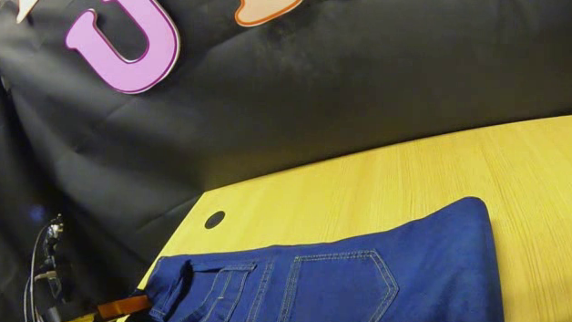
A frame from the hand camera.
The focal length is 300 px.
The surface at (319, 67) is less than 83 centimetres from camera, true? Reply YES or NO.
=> YES
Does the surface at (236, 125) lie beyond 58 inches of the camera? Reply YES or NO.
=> NO
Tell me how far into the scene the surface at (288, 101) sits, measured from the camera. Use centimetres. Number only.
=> 56.9
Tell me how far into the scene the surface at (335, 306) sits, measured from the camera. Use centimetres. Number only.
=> 27.4
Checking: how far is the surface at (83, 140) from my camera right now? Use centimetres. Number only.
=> 71.7
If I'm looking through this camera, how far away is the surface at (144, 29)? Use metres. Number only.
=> 0.515
